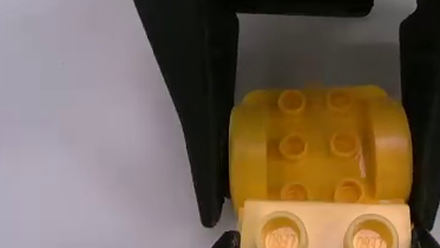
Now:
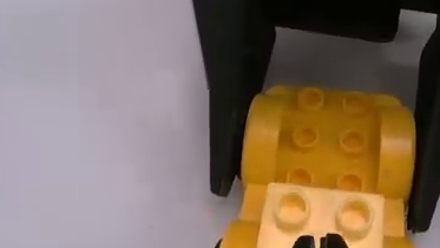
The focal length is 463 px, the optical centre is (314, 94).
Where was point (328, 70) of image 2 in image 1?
[296, 57]
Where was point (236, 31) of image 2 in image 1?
[202, 46]
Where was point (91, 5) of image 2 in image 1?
[17, 18]
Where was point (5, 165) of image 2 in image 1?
out of view
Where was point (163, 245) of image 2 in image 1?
out of view
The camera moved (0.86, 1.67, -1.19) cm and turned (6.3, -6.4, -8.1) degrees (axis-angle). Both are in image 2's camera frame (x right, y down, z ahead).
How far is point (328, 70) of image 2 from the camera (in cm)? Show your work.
Same point in image 1: (296, 57)
Lens distortion: small
Without the rotation = (296, 57) rotated by (-6.3, 6.4, 8.1) degrees = (349, 109)
Shift in y = 109 - 70 = 39 px
Pixels from centre = 109 - 94 = 15 px
Depth = (focal length * move down - pixels from centre * move ahead) / shift = (463 * 1.67 - 15 * (-1.19)) / 39 = (773.21 - (-17.85)) / 39 = 791.06 / 39 = 20.3 cm
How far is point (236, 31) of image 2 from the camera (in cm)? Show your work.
Same point in image 1: (202, 46)
Lens distortion: small
Without the rotation = (202, 46) rotated by (-6.3, 6.4, 8.1) degrees = (260, 86)
Shift in y = 86 - 31 = 55 px
Pixels from centre = 86 - 94 = -8 px
Depth = (focal length * move down - pixels from centre * move ahead) / shift = (463 * 1.67 - (-8) * (-1.19)) / 55 = (773.21 - 9.52) / 55 = 763.69 / 55 = 13.9 cm
